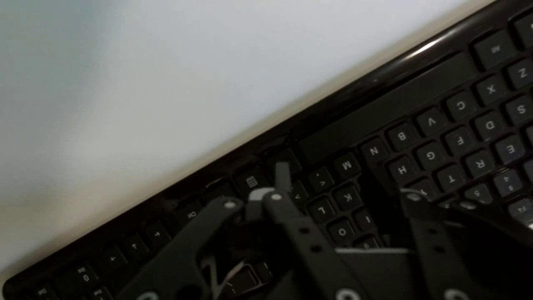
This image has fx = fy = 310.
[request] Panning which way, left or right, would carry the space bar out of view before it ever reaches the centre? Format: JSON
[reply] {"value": "left"}
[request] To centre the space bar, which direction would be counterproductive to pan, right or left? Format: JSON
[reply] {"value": "left"}
